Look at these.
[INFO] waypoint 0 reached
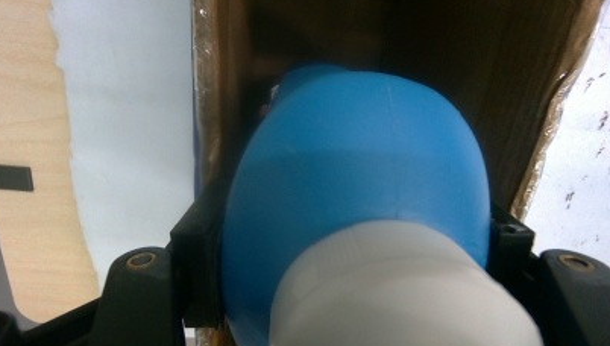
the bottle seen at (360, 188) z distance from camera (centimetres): 6.6
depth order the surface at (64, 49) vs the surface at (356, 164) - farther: surface at (64, 49)
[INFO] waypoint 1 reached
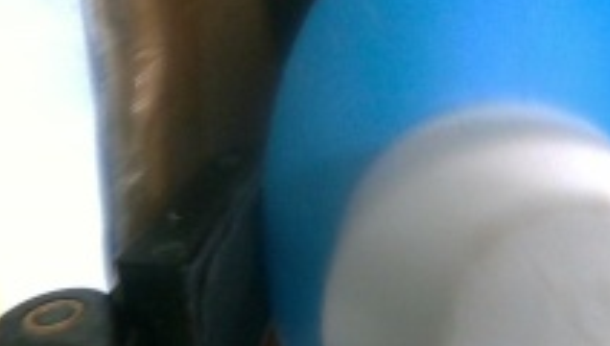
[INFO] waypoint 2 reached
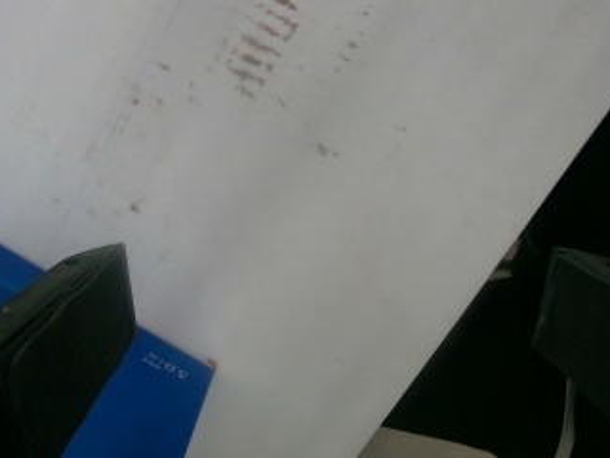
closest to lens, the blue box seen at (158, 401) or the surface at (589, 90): blue box seen at (158, 401)
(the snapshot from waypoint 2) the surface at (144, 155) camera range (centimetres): 29.8
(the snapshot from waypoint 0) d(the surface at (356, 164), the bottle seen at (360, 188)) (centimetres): 0.5
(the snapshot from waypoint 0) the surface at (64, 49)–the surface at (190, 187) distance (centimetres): 13.1
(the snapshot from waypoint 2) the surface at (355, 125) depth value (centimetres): 30.2
